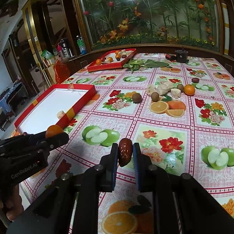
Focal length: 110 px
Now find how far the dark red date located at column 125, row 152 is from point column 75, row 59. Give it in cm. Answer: 166.3 centimeters
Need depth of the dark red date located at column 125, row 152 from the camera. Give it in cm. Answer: 11.3 centimeters
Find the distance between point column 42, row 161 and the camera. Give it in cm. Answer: 8.5 centimeters
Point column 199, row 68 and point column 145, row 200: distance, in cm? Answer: 54.8 centimeters
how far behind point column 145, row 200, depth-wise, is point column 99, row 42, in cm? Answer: 118.0 centimeters
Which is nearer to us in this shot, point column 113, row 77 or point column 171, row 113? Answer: point column 171, row 113
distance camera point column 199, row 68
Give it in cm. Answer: 37.2 centimeters
